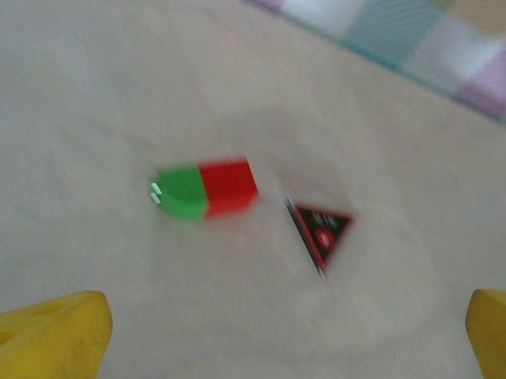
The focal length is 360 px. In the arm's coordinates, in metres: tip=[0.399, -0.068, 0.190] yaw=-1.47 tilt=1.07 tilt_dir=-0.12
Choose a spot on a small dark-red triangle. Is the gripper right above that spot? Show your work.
Small dark-red triangle: at (322, 229)
Going straight down, the gripper lands at: (188, 364)
Offset right in the picture ≈ 0.093 m
Offset up in the picture ≈ 0.102 m
Picture right, in the arm's axes = (cos(yaw), sin(yaw)) = (cos(-1.47), sin(-1.47)) = (0.101, -0.995)
Picture up, in the arm's axes = (-sin(yaw), cos(yaw)) = (0.995, 0.101)
Move = offset right × picture right + offset up × picture up = 0.093 × (0.101, -0.995) + 0.102 × (0.995, 0.101) = (0.111, -0.082) m
Goal = tip + move = (0.399, -0.068) + (0.111, -0.082) = (0.510, -0.150) m
Length of the move = √(0.111² + (-0.082)²) = 0.138 m
Lined up (within 0.02 m)? 0.138 ≥ 0.02, so no
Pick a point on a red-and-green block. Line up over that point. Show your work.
Red-and-green block: at (204, 189)
Going straight down, the gripper lands at: (188, 364)
Offset right in the picture ≈ -0.009 m (as if seen from straight overhead; perspective puts the point's pixel right of the landing spot)
Offset up in the picture ≈ 0.106 m
Picture right, in the arm's axes = (cos(yaw), sin(yaw)) = (cos(-1.47), sin(-1.47)) = (0.101, -0.995)
Picture up, in the arm's axes = (-sin(yaw), cos(yaw)) = (0.995, 0.101)
Move = offset right × picture right + offset up × picture up = -0.009 × (0.101, -0.995) + 0.106 × (0.995, 0.101) = (0.105, 0.020) m
Goal = tip + move = (0.399, -0.068) + (0.105, 0.020) = (0.504, -0.048) m
Length of the move = √(0.105² + 0.020²) = 0.107 m
Already lined up (within 0.02 m)? 0.107 ≥ 0.02, so no
